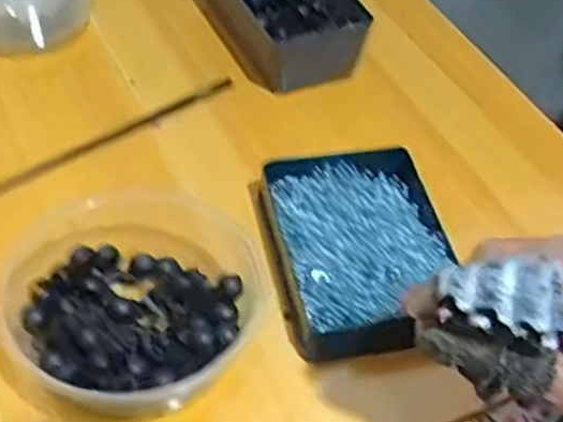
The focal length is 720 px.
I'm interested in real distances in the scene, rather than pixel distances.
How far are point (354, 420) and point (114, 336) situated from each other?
149 millimetres

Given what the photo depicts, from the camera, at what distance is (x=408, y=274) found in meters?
0.442

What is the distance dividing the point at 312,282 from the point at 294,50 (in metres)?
0.214

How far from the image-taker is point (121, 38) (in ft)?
2.145

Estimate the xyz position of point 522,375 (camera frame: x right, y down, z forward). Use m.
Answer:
(0.102, 0.069, 0.292)

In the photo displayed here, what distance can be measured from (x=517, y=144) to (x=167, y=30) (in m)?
0.317

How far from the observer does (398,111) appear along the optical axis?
598 mm

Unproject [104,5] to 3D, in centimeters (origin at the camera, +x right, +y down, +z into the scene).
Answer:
(-15.7, -17.9, 68.1)

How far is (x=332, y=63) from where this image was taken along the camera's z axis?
0.593 meters

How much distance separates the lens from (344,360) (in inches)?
16.45

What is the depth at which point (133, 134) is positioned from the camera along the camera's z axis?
22.15 inches

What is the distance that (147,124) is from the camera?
0.569 meters

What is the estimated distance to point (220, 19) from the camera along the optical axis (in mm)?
657

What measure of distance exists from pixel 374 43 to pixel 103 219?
0.301 m

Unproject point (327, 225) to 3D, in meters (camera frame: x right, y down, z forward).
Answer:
(0.031, 0.011, 0.475)

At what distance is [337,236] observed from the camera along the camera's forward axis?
469mm
